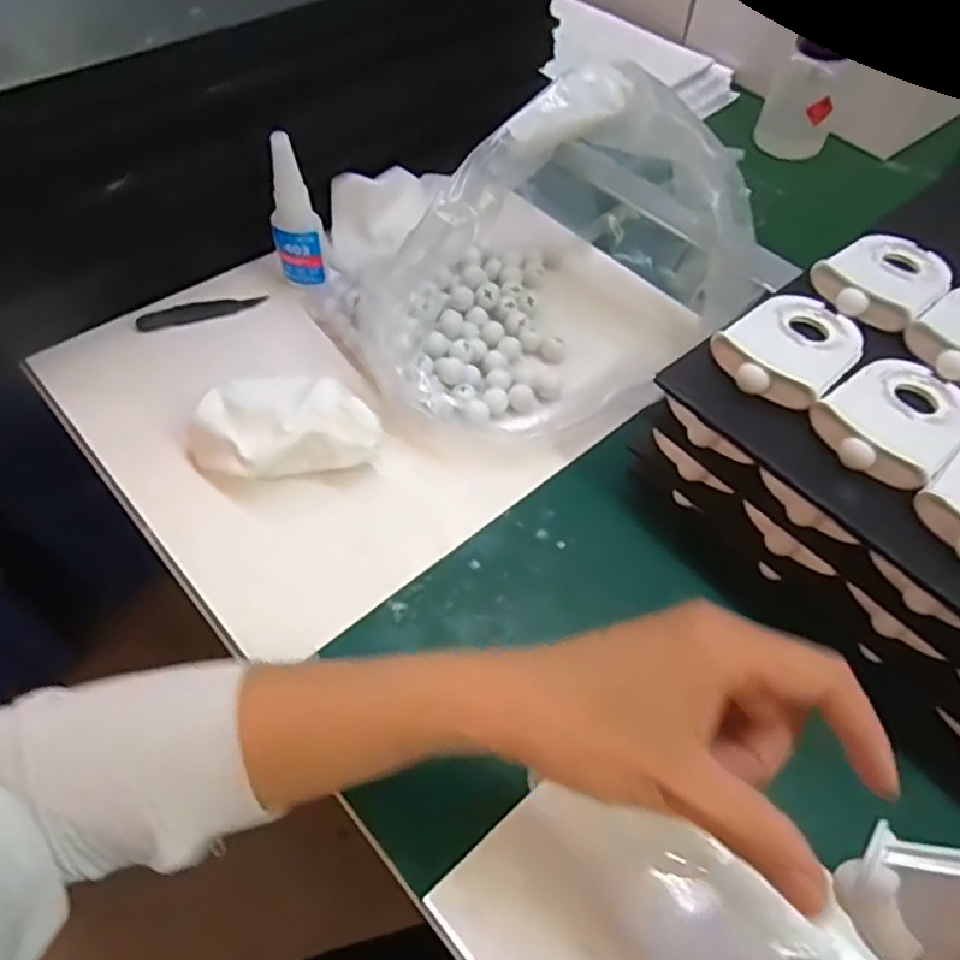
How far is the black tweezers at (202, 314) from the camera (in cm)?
49.5
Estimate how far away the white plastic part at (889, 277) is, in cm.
40.6
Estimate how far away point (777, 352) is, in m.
0.364
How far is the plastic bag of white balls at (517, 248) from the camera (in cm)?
44.6
